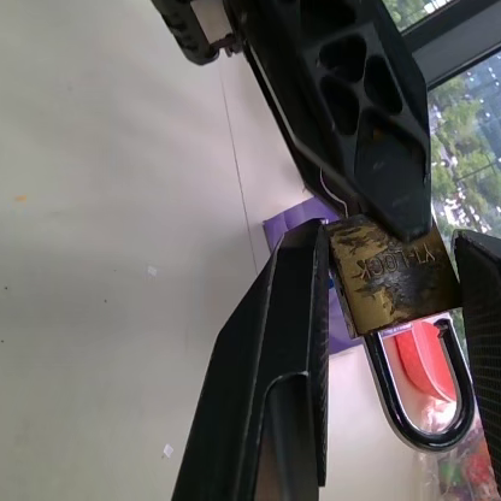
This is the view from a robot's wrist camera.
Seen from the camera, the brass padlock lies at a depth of 0.096 m.
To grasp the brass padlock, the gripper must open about 0.024 m.
